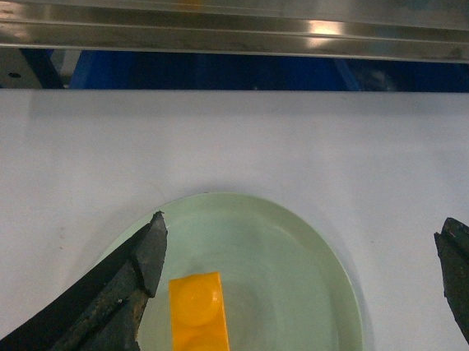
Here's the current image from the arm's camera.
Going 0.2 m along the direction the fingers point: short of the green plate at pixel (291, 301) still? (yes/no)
No.

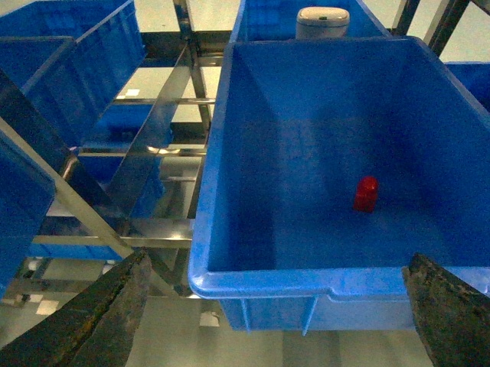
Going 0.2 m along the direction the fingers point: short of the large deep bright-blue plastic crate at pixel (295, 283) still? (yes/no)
No.

